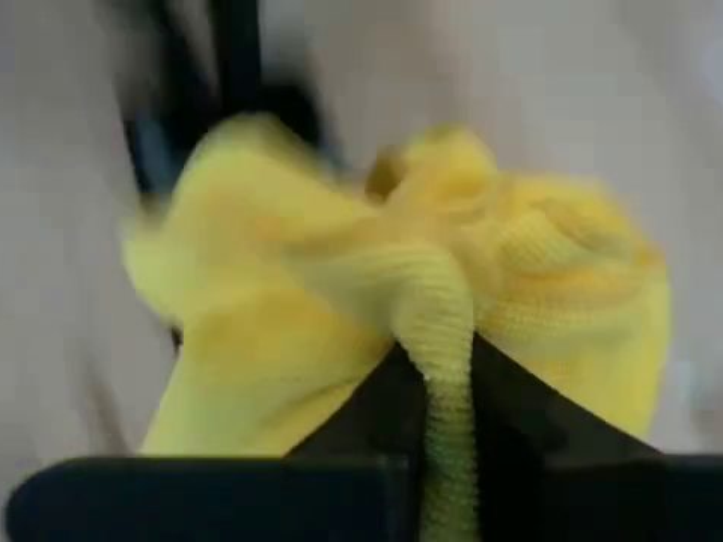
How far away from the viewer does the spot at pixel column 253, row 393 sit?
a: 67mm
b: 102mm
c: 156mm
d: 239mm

b

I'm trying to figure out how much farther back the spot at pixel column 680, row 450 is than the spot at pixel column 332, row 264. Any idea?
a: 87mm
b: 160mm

a

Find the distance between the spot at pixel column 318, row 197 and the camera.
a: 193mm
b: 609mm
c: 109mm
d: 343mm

c

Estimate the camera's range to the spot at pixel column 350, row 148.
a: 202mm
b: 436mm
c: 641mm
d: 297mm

a

